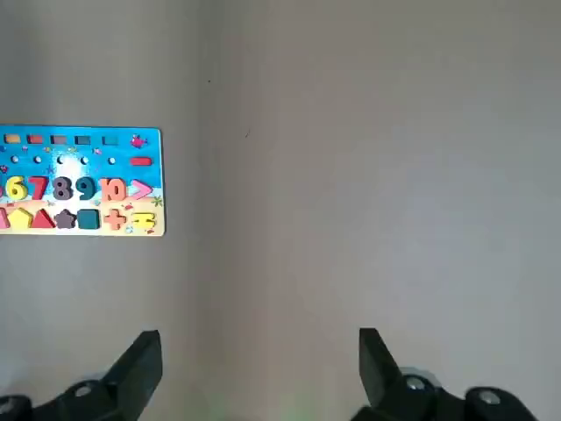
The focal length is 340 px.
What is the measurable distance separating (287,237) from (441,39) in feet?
1.283

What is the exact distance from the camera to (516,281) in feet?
1.926

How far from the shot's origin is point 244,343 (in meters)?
0.609

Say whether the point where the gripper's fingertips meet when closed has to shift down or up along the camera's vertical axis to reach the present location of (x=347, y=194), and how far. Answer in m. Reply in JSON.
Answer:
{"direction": "up", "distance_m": 0.084}

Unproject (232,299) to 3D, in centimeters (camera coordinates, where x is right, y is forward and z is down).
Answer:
(-8.6, 59.4, 15.3)

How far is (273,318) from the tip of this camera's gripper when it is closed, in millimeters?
464

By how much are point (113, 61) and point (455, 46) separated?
1.734 feet

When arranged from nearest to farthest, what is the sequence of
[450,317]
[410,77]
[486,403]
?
[486,403] → [410,77] → [450,317]

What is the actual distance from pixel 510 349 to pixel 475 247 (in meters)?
0.209

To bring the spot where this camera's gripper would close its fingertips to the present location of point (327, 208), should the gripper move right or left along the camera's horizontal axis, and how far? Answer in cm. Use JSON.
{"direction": "right", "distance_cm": 8.5}

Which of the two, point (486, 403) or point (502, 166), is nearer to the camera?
point (486, 403)

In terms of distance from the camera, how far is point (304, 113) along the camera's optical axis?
540 millimetres

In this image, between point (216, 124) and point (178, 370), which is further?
point (178, 370)

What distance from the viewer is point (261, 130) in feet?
1.789

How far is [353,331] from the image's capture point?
0.604 meters

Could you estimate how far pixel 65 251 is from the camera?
22.71 inches

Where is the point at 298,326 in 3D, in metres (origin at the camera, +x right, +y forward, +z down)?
(0.030, 0.603, 0.204)

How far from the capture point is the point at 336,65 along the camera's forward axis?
52.4 cm

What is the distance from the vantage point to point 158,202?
0.561 metres

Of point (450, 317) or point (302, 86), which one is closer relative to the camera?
point (302, 86)

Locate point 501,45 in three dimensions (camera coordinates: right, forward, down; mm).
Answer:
(338, 517, -256)

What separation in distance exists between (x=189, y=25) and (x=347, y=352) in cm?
60.5

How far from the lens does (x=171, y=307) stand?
597 millimetres

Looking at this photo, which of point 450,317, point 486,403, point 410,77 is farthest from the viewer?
point 450,317

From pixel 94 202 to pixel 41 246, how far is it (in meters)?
0.125

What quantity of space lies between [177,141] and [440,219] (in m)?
0.453

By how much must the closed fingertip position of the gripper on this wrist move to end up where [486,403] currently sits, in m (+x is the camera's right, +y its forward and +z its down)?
(0.062, -0.068, -0.005)
